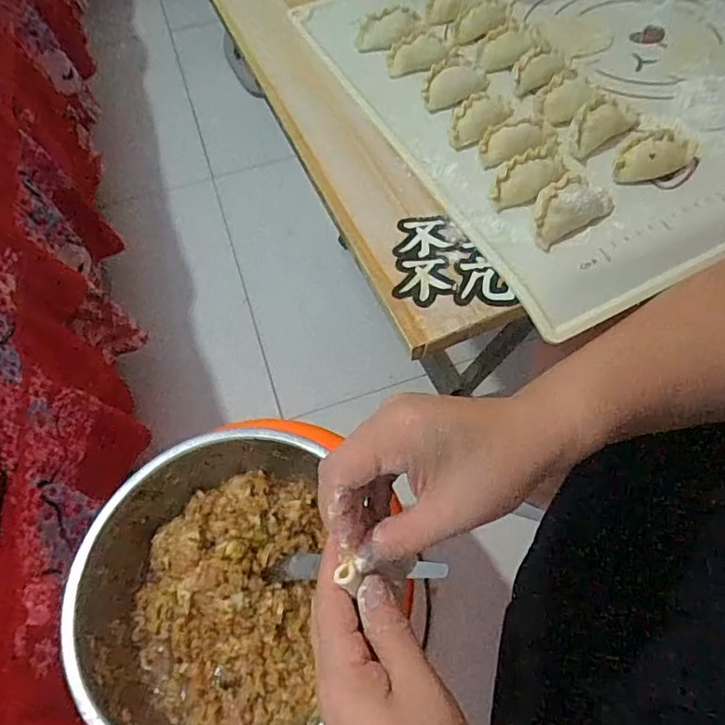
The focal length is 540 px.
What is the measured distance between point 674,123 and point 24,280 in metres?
0.671

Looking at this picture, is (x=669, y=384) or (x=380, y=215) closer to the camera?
(x=669, y=384)

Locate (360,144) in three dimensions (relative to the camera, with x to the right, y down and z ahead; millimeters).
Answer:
(-1, -159, 394)

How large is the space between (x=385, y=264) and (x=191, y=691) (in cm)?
34.2

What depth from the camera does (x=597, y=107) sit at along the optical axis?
1.219ft

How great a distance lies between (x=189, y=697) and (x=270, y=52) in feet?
1.693

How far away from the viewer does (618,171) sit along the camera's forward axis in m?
0.353

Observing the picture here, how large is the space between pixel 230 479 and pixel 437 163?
0.313 m

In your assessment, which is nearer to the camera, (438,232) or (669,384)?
(669,384)

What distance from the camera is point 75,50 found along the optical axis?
1169mm

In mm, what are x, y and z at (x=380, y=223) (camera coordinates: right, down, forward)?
(12, -92, 358)

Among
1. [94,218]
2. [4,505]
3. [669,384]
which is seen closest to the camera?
[669,384]

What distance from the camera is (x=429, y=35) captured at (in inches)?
16.78

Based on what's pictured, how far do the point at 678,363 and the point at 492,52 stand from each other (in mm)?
289

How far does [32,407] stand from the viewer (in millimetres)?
567

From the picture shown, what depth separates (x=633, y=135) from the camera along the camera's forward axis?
38.1 cm

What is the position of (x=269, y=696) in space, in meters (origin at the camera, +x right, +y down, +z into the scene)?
(-0.068, 0.244, 0.405)

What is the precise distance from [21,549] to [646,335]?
52.6 centimetres

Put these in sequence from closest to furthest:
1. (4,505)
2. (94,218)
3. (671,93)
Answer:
(671,93), (4,505), (94,218)

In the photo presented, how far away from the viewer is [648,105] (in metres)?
0.394

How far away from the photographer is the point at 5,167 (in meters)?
0.695

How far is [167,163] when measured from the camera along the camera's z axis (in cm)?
122.7

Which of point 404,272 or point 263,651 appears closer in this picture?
point 404,272
